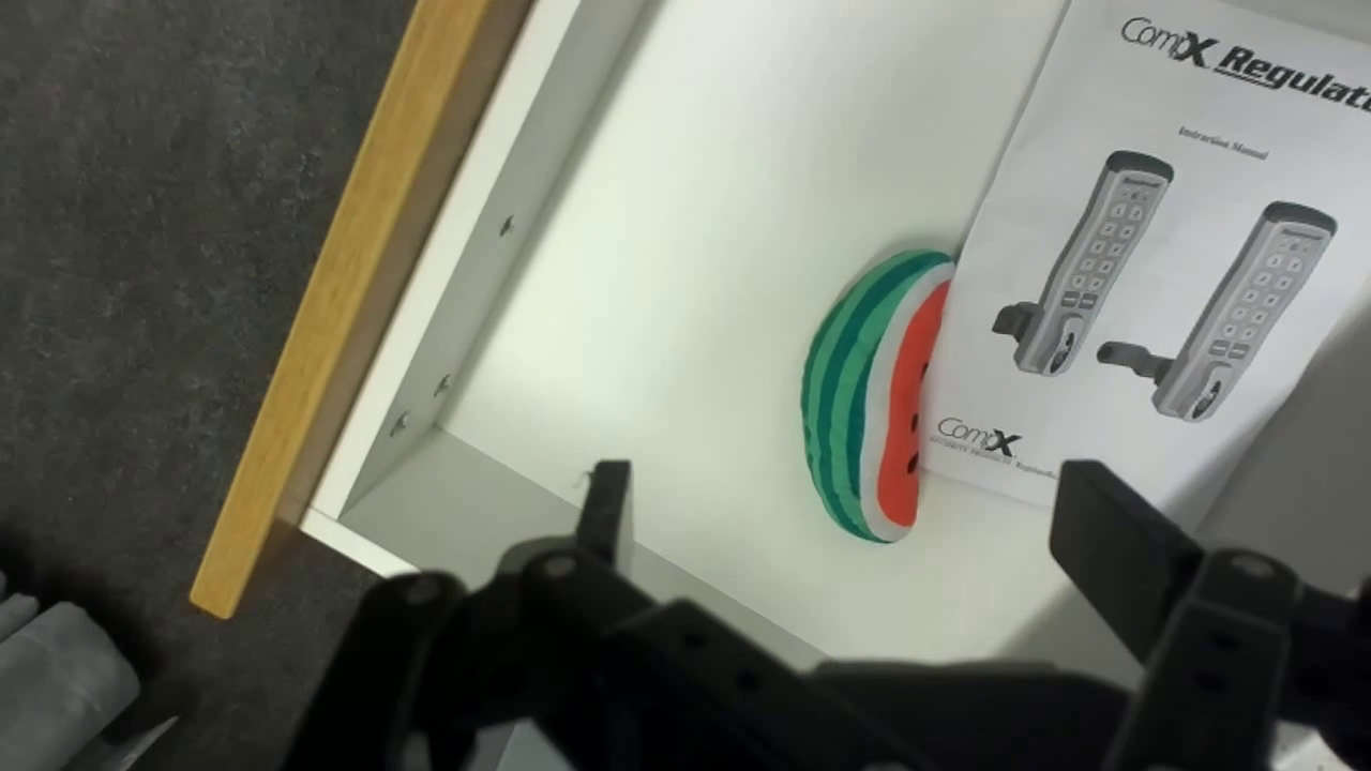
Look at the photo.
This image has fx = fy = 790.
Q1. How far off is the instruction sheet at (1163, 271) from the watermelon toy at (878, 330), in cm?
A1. 12.3 cm

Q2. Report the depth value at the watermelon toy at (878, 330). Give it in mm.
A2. 301 mm

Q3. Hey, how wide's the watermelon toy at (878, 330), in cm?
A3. 4.7 cm

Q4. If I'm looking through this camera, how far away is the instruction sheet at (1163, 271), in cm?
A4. 31.8 cm

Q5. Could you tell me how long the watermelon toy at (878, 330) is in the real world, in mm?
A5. 121 mm

